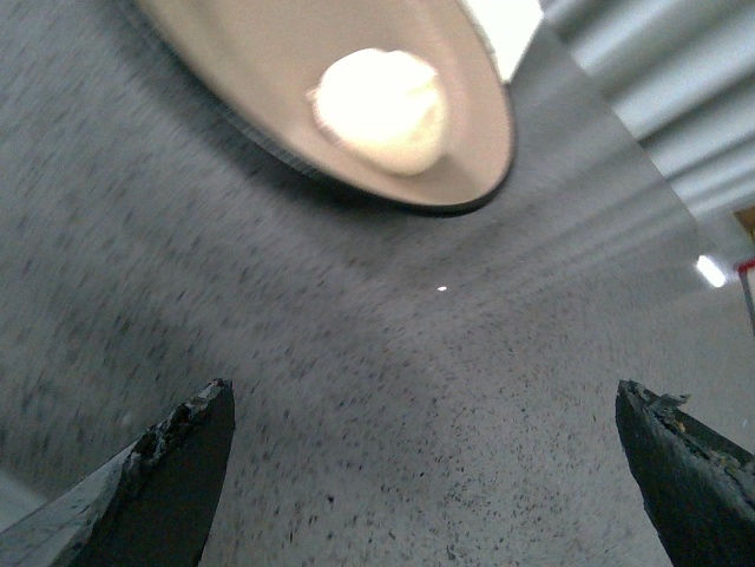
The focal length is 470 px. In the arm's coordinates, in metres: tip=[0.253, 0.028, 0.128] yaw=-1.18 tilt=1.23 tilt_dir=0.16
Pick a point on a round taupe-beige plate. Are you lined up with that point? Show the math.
Round taupe-beige plate: at (261, 52)
Where the gripper would land if lowered straight down: (265, 479)
Offset right in the image ≈ -0.045 m
Offset up in the image ≈ 0.177 m
Image right, in the arm's axes = (cos(yaw), sin(yaw)) = (cos(-1.18), sin(-1.18)) = (0.381, -0.925)
Image up, in the arm's axes = (-sin(yaw), cos(yaw)) = (0.925, 0.381)
Move = offset right × image right + offset up × image up = -0.045 × (0.381, -0.925) + 0.177 × (0.925, 0.381) = (0.147, 0.109) m
Target = tip + move = (0.253, 0.028) + (0.147, 0.109) = (0.400, 0.137) m
Length of the move = √(0.147² + 0.109²) = 0.183 m
Lined up (within 0.02 m)? 0.183 ≥ 0.02, so no
